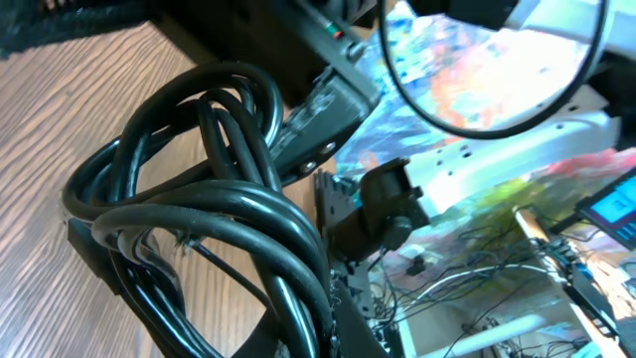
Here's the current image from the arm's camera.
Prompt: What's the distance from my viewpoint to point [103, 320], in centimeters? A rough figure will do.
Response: Roughly 27 centimeters.

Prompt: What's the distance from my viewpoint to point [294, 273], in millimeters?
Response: Roughly 67 millimeters.

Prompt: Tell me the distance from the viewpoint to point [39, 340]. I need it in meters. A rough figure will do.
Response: Roughly 0.24 meters.

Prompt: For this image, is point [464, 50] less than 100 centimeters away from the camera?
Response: Yes.

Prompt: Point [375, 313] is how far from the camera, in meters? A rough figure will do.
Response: Roughly 0.42 meters.

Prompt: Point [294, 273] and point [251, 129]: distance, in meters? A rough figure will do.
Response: Roughly 0.04 meters.

